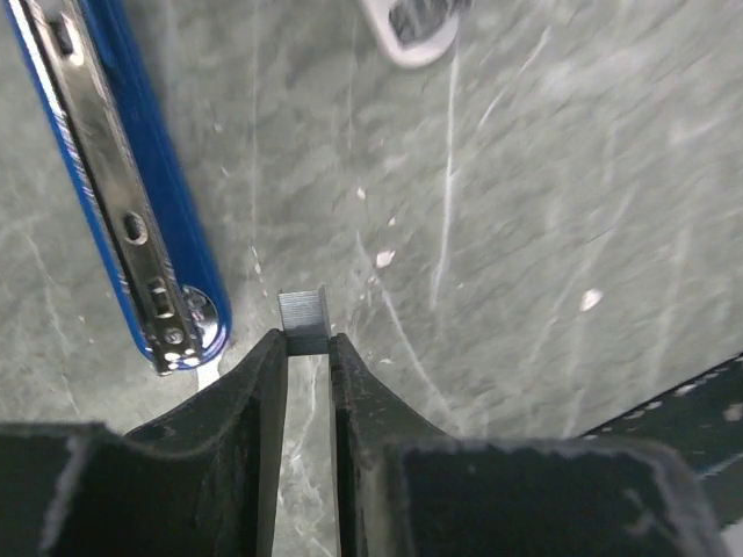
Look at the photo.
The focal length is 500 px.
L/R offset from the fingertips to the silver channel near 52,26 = left: 3 in
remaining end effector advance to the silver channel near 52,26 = 2 in
